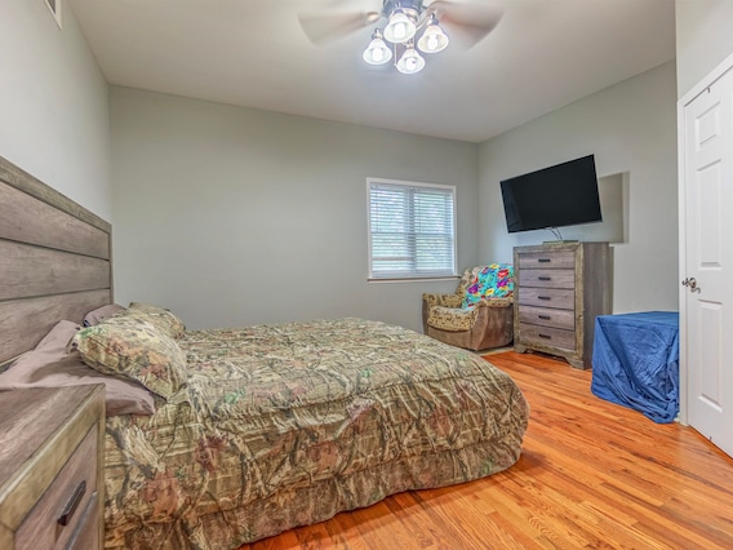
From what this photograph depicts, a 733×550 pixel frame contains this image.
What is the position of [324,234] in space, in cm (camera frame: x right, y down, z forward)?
(-48, -46, 418)

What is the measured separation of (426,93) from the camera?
355cm

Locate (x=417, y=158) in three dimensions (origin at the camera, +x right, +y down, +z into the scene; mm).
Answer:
(652, -1500, 4733)

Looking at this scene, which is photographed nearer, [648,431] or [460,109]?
[648,431]

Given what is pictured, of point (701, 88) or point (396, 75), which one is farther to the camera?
point (396, 75)

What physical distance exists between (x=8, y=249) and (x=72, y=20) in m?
1.94

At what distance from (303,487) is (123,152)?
334 cm

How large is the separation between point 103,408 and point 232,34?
259cm

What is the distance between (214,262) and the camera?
3.67m

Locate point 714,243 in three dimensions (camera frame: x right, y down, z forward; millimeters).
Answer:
(1890, -172, 2012)

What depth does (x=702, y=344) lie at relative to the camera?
211 cm

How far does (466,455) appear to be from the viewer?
1.73 m

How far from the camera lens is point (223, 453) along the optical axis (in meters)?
1.29

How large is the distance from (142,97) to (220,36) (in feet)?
4.17

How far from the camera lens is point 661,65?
314cm

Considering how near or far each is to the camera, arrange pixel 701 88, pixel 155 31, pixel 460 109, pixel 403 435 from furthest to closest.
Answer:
pixel 460 109
pixel 155 31
pixel 701 88
pixel 403 435

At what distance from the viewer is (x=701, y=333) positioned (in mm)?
2117

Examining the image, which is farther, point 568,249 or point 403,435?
point 568,249

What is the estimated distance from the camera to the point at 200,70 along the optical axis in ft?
10.0

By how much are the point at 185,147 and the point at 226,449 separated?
317 centimetres

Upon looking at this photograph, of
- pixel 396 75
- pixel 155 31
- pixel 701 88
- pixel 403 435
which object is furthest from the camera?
pixel 396 75

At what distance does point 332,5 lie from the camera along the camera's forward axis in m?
2.31

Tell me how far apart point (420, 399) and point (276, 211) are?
2.88m
